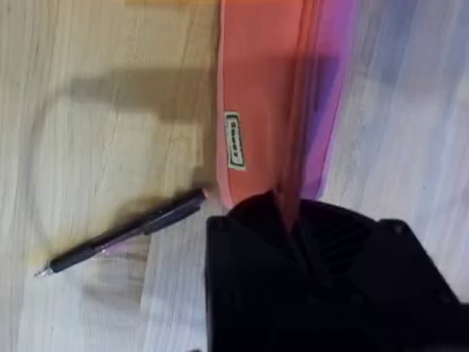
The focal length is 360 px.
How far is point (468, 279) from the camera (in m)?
0.288
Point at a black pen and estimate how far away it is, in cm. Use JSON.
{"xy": [181, 206], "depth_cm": 26.5}
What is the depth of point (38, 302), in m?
0.281
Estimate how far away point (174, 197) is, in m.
0.273
